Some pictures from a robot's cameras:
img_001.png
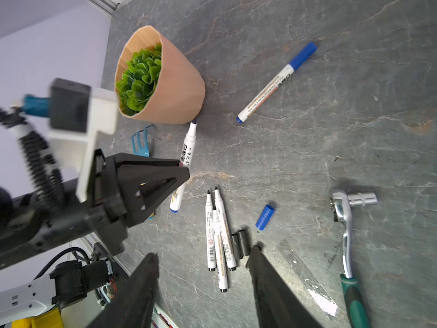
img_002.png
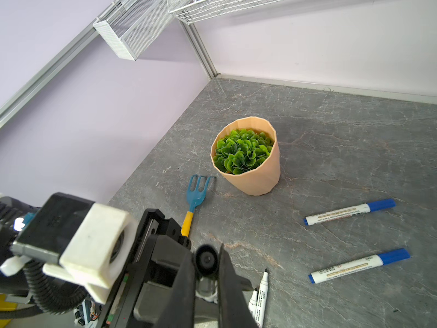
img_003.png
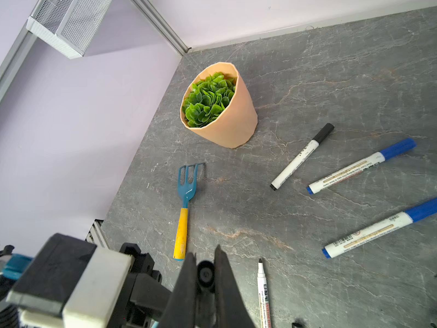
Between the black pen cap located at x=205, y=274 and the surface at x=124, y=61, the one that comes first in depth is the black pen cap located at x=205, y=274.
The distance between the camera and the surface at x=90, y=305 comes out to 8.7 cm.
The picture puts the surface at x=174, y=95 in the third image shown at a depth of 65.0 cm.
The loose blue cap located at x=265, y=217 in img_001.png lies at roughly 27.2 cm from the camera.
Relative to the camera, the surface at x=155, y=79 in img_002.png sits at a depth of 68.2 cm.
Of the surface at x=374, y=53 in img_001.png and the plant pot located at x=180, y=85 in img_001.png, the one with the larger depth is the plant pot located at x=180, y=85 in img_001.png.
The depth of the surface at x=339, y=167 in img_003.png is 29.8 cm.
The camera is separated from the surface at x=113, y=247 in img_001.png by 17.1 cm.
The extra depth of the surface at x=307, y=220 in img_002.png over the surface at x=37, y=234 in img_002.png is 27.4 cm.
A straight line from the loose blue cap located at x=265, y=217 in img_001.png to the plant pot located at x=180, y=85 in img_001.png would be 22.8 cm long.
